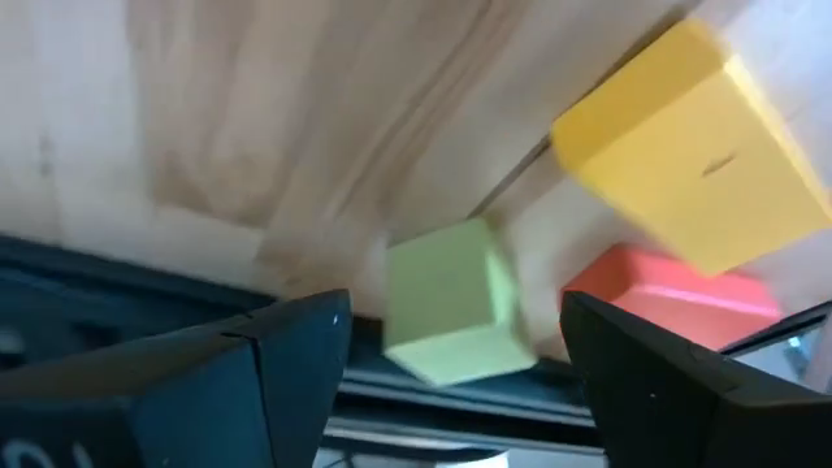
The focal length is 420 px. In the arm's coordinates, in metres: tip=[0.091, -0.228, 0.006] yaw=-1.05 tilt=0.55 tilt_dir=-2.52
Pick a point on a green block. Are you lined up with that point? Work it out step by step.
Green block: at (455, 302)
Spot straight below the gripper: (459, 312)
Offset right in the picture: about -0.002 m
Offset up in the picture: about 0.005 m
Picture right, in the arm's axes = (cos(yaw), sin(yaw)) = (cos(-1.05), sin(-1.05)) = (0.498, -0.867)
Picture up, in the arm's axes = (-sin(yaw), cos(yaw)) = (0.867, 0.498)
Move = offset right * picture right + offset up * picture up = -0.002 * (0.498, -0.867) + 0.005 * (0.867, 0.498) = (0.003, 0.004) m
New position = tip + move = (0.091, -0.228) + (0.003, 0.004) = (0.094, -0.224) m
Distance to move = sqrt(0.003^2 + 0.004^2) = 0.005 m
Lined up (within 0.02 m)? 0.005 < 0.02, so yes
